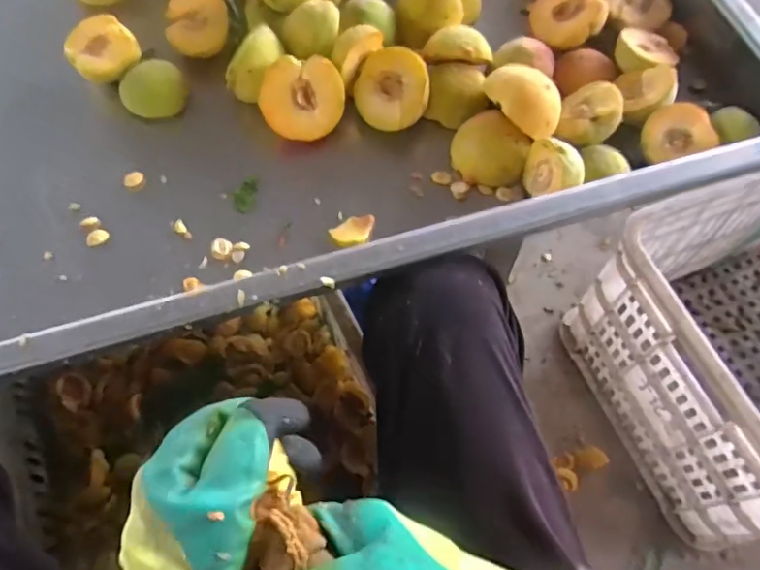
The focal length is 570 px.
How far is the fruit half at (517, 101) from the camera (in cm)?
45.9
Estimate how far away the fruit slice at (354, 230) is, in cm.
45.3
